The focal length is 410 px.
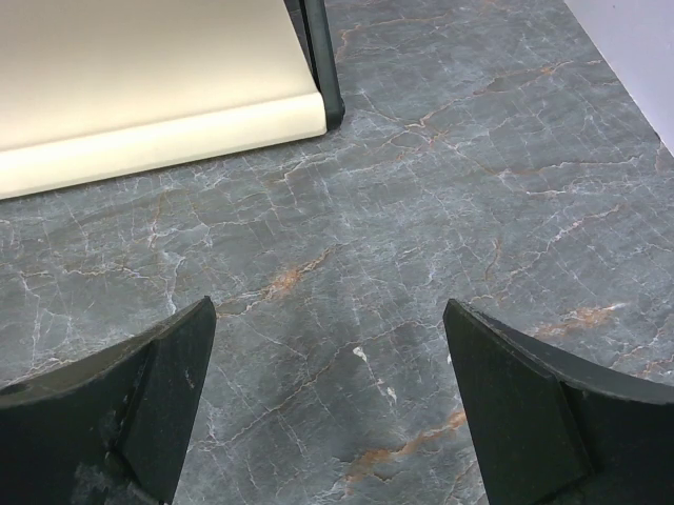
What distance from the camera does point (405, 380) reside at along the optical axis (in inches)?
7.92

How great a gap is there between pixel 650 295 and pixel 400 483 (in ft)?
0.565

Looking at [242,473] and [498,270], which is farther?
[498,270]

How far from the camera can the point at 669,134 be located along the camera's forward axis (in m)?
0.290

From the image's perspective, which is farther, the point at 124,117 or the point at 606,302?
the point at 124,117

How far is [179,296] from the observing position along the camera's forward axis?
0.730 feet

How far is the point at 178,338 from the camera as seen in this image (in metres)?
0.117

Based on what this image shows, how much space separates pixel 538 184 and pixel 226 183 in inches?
7.90

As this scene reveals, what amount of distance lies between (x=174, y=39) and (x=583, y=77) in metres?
0.314

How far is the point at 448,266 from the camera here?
23.4 cm

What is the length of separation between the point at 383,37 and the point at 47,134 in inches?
10.24

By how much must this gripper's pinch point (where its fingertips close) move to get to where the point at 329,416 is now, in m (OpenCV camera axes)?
(-0.001, 0.056, 0.044)

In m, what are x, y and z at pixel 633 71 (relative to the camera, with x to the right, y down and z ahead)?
(0.243, -0.149, 0.331)

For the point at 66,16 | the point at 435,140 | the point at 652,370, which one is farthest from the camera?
the point at 66,16

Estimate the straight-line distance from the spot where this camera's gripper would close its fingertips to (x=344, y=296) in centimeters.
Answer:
7.5

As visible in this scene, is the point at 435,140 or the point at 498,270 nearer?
the point at 498,270

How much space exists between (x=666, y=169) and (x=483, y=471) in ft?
0.873

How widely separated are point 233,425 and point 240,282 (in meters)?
0.074

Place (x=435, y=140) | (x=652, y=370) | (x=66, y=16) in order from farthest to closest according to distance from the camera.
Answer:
(x=66, y=16)
(x=435, y=140)
(x=652, y=370)

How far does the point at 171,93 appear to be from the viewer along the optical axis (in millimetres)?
268

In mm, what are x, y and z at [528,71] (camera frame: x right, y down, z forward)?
(153, -144, 323)

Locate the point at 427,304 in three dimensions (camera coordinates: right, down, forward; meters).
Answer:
(0.050, 0.028, 0.222)

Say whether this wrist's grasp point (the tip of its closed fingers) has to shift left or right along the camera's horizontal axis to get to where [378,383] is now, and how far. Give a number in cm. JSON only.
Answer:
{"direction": "right", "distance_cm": 2.3}

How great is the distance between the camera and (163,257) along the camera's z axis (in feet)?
0.770

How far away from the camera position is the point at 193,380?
0.128m

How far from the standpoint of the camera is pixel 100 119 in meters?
0.256

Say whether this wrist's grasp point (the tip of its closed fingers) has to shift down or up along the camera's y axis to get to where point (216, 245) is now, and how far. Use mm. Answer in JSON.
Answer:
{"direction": "up", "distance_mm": 25}
